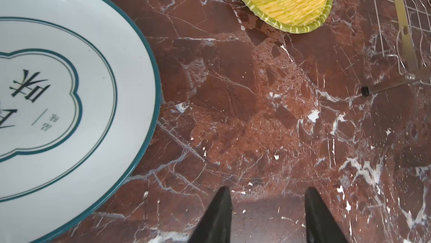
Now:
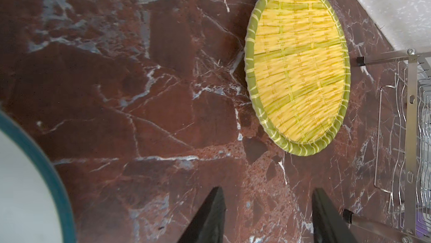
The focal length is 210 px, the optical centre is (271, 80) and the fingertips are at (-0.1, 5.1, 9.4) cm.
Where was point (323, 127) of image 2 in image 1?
[313, 15]
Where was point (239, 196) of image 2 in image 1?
[252, 65]
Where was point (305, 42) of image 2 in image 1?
out of view
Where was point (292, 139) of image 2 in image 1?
[283, 22]
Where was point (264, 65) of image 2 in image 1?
out of view
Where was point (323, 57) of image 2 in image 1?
out of view
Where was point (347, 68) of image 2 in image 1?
out of view
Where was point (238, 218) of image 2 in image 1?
[256, 79]
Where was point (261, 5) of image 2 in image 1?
out of view
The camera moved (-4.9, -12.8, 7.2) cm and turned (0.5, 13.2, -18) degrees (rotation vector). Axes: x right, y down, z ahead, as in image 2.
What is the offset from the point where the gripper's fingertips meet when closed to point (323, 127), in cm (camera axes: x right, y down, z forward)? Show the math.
Match in image 1: (313, 15)
Lens distortion: small, but non-square pixels can throw off triangulation
Estimated depth ≈ 25.4 cm
Right of the camera ≈ 6.4 cm
Down from the camera ≈ 5.3 cm
Offset = (right, down, depth) - fingertips = (6.4, 5.3, 25.4) - (-0.1, 5.1, 9.4) = (6.5, 0.2, 16.0) cm
Between the fingers? no
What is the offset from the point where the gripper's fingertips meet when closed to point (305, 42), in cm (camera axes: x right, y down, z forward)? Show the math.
Match in image 1: out of view, so can't triangulate
Estimated depth ≈ 25.2 cm
Right of the camera ≈ 4.1 cm
Down from the camera ≈ -4.2 cm
Offset = (right, down, depth) - fingertips = (4.1, -4.2, 25.2) - (-0.1, 5.1, 9.4) = (4.2, -9.3, 15.8) cm
Between the fingers? no
